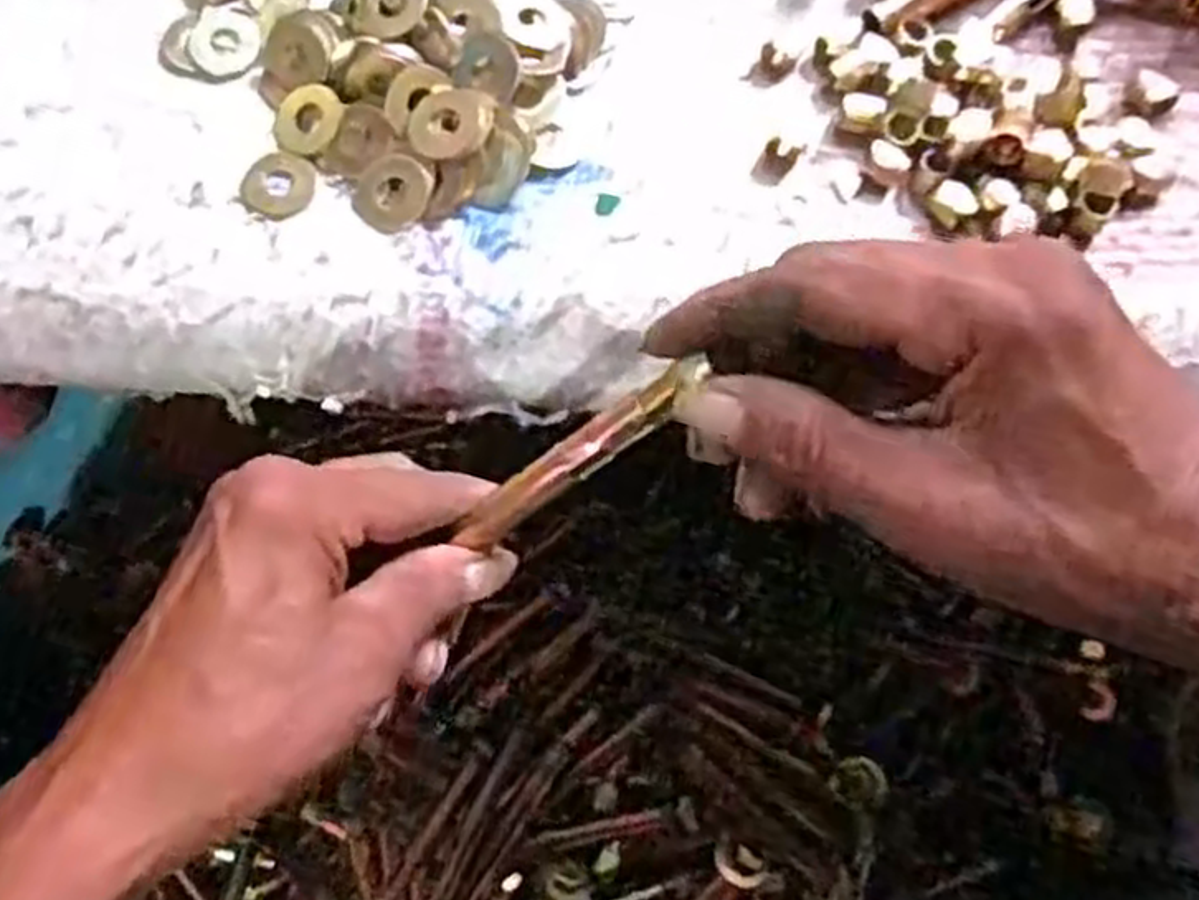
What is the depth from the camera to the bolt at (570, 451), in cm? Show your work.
Edges: (455, 546), (708, 362)
True size across the line of sight ≈ 8.4 cm
Size in the image = √((708 - 455)² + (546 - 362)²) = 313 px
Focal length ≈ 1170 px
Depth = focal length × true size / size in the image = 1170 × 8.4 / 313 = 31.4 cm
